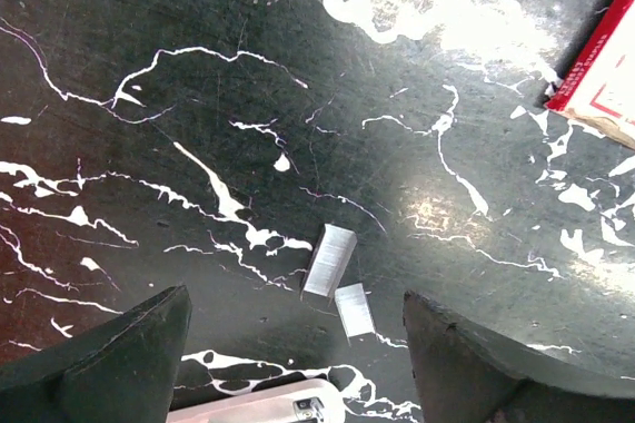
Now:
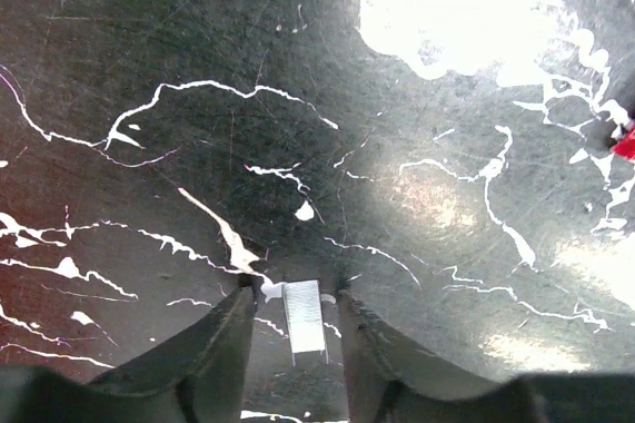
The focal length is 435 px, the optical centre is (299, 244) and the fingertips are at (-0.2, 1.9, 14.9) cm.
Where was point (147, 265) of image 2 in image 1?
[147, 213]
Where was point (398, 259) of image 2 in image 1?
[365, 208]
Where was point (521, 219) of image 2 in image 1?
[472, 171]
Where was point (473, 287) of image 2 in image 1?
[434, 235]
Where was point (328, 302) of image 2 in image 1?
[305, 249]
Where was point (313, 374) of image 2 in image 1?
[294, 320]
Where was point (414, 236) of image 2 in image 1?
[378, 186]
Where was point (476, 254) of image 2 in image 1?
[435, 203]
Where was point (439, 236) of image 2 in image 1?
[401, 186]
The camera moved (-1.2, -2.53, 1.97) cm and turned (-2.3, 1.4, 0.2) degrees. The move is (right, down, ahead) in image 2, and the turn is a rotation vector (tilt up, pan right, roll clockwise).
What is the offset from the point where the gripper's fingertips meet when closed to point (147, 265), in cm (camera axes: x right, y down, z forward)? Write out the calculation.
Same point in image 1: (147, 213)
Lens distortion: small
With the camera's turn undone = (147, 213) rotated by (2.3, -1.4, -0.2) degrees = (134, 196)
Parallax in y = 196 - 265 = -69 px
Pixels from centre = 196 - 244 = -48 px
Depth = (focal length * move down - pixels from centre * move ahead) / parallax = (435 * (-2.53) - (-48) * 1.97) / (-69) = (-1100.55 - (-94.56)) / (-69) = -1005.99 / (-69) = 14.6 cm
Right of the camera = (x - centre x) * depth / focal length = (147 - 299) * 14.6 / 435 = -5.1 cm
Down from the camera = (y - centre y) * depth / focal length = (265 - 244) * 14.6 / 435 = 0.7 cm
From the fingertips = (right, down, depth) - fingertips = (-5.1, 0.7, 14.6) - (-0.2, 1.9, 14.9) = (-4.9, -1.2, -0.3) cm
Between the fingers? maybe
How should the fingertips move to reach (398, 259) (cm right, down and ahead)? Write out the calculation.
Same point in image 1: (365, 208)
Lens distortion: small
With the camera's turn undone = (365, 208) rotated by (2.3, -1.4, -0.2) degrees = (354, 190)
Parallax in y = 190 - 259 = -69 px
Pixels from centre = 190 - 244 = -54 px
Depth = (focal length * move down - pixels from centre * move ahead) / parallax = (435 * (-2.53) - (-54) * 1.97) / (-69) = (-1100.55 - (-106.38)) / (-69) = -994.17 / (-69) = 14.4 cm
Right of the camera = (x - centre x) * depth / focal length = (398 - 299) * 14.4 / 435 = 3.3 cm
Down from the camera = (y - centre y) * depth / focal length = (259 - 244) * 14.4 / 435 = 0.5 cm
From the fingertips = (right, down, depth) - fingertips = (3.3, 0.5, 14.4) - (-0.2, 1.9, 14.9) = (3.5, -1.4, -0.5) cm
Between the fingers? maybe
